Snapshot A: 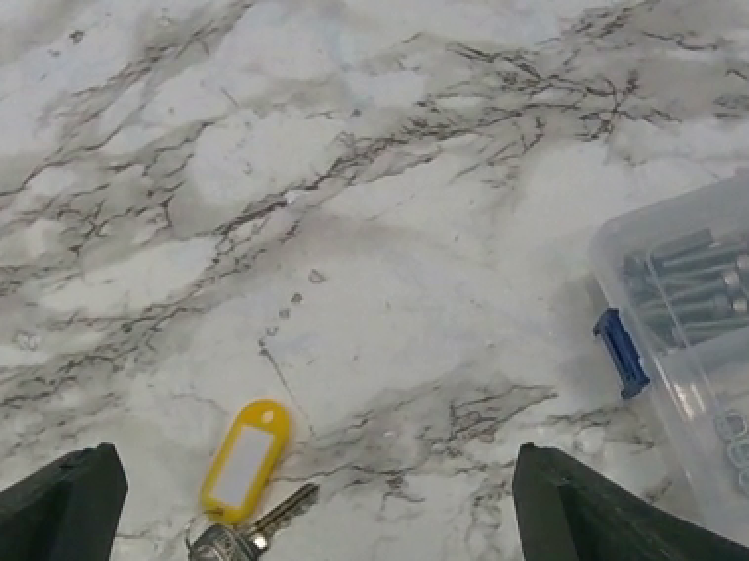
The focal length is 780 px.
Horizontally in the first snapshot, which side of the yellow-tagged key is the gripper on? right
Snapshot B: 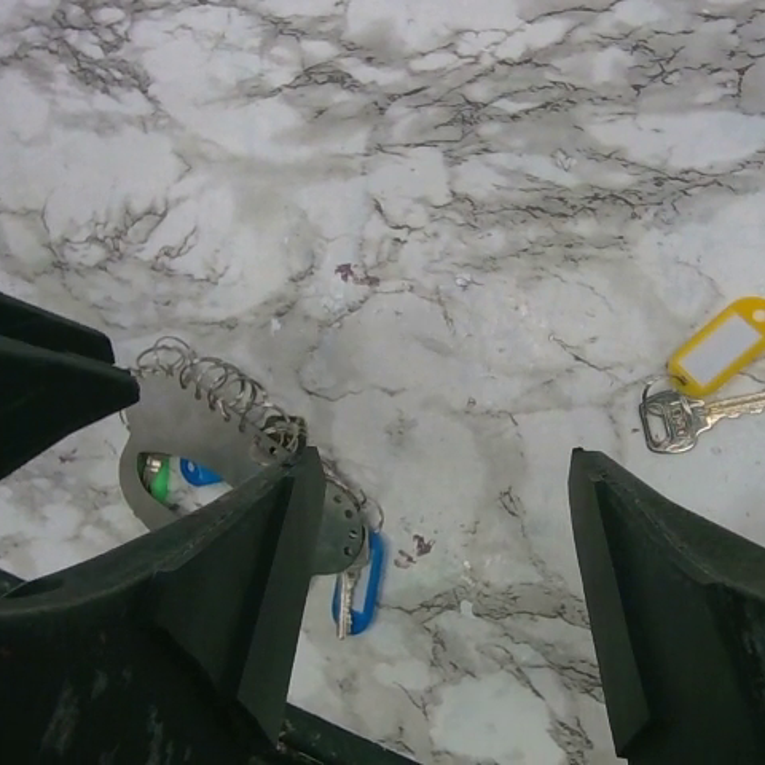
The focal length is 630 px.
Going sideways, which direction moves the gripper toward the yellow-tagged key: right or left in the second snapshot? right
